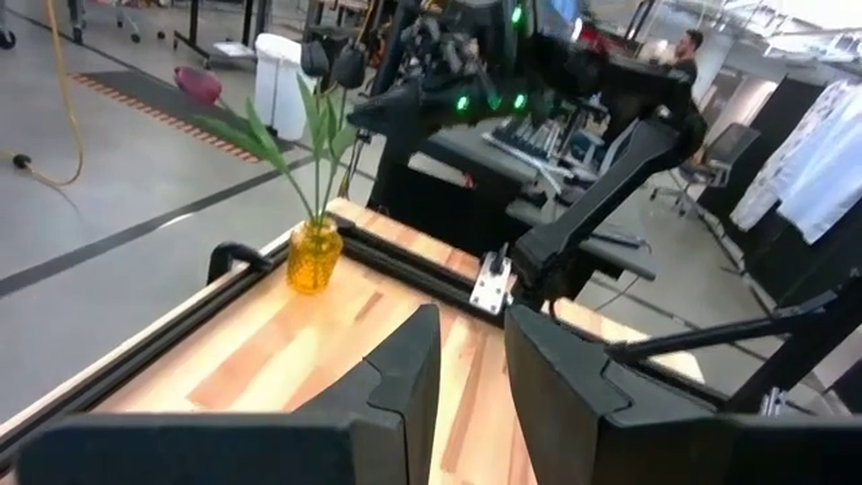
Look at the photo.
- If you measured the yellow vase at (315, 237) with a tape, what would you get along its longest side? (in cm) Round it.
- 10 cm
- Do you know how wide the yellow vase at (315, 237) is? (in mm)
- 68 mm
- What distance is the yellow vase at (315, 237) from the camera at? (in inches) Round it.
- 24 in
